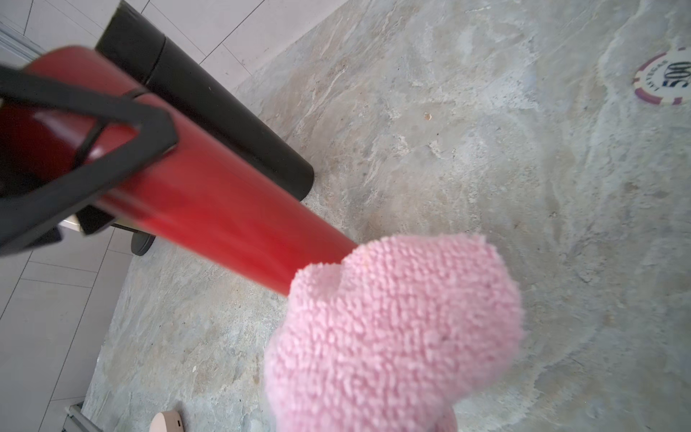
Does the gap between the lens and point [218, 180] exceed 180 millimeters? Write 1 for yes and 0 for no.
0
Can you tell how far point [237, 264] is from the camera, in millimetres? Roughly is fine.
145
what's the gap in depth from point [463, 40] to point [117, 328]
Report lengths in millimetres. Roughly is fine.
308
How far is point [54, 342] from where the picture was taken, in millimetres? Roughly is fine.
585
